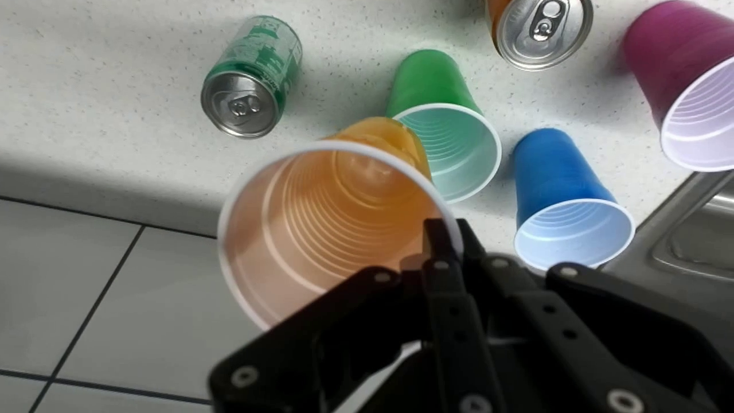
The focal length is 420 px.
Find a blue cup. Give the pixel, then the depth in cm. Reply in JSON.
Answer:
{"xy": [550, 166], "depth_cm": 37.2}

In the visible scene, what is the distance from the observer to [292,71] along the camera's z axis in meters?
0.33

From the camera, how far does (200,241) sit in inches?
22.26

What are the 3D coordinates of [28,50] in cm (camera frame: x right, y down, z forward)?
(-32.3, -14.8, 39.9)

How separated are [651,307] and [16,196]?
0.69 m

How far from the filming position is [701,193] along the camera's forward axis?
453 millimetres

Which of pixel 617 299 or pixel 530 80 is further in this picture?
pixel 530 80

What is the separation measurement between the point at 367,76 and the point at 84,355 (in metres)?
0.40

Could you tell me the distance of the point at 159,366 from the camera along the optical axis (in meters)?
0.44

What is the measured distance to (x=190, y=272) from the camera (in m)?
0.53

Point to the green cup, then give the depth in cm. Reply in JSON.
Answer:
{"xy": [429, 80], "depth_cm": 30.7}

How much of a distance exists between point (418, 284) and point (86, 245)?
54.1 centimetres

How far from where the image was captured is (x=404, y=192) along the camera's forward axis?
9.03 inches

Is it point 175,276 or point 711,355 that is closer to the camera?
point 711,355

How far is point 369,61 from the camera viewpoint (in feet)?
1.24

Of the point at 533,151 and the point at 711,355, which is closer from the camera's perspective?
the point at 711,355

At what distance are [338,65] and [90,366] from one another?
386 mm

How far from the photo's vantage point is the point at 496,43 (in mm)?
251

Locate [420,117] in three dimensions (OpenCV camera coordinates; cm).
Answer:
(4.1, -7.3, 34.3)
